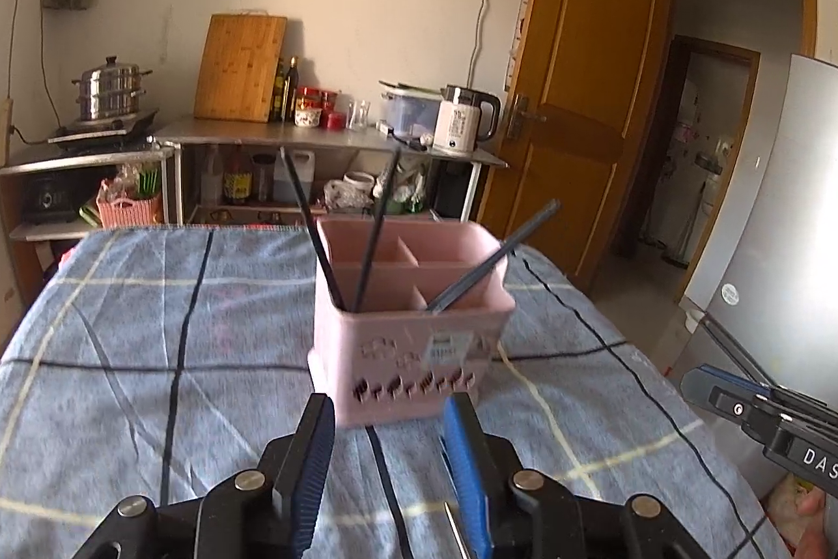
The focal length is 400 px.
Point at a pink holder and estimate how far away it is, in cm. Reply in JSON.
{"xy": [388, 363], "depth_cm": 29.5}
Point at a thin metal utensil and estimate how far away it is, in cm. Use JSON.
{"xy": [467, 281], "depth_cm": 27.3}
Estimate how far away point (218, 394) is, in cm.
31.0
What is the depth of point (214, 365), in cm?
33.6
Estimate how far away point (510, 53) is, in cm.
153.1
